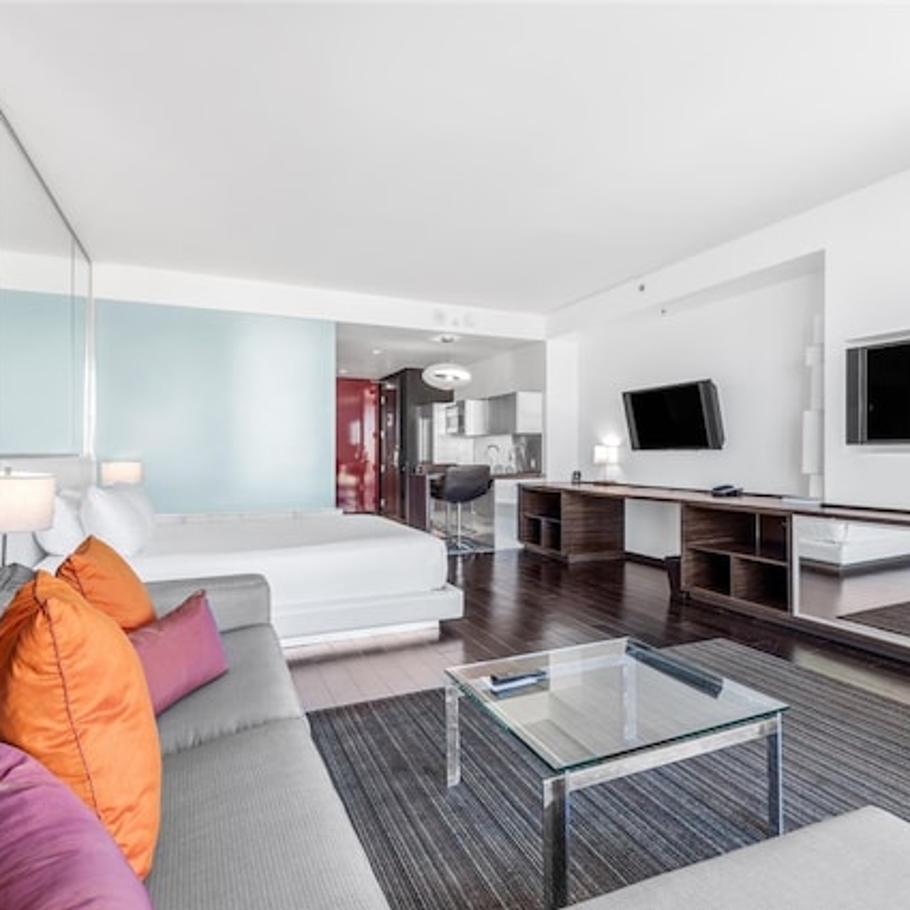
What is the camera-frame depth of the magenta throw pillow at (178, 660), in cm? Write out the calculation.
Edge pixels: (202, 590), (157, 715)
Actual size parallel to the image plane ≈ 38.2 cm
Size in the image = sqrt((202 - 157)^2 + (715 - 590)^2) = 133 px
Focal length ≈ 620 px
Depth = focal length * actual size / size in the image = 620 * 38.2 / 133 = 178.1 cm
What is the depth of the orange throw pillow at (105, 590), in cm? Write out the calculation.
Edge pixels: (71, 553), (155, 619)
Actual size parallel to the image plane ≈ 32.0 cm
Size in the image = sqrt((155 - 71)^2 + (619 - 553)^2) = 107 px
Depth = focal length * actual size / size in the image = 620 * 32.0 / 107 = 185.4 cm
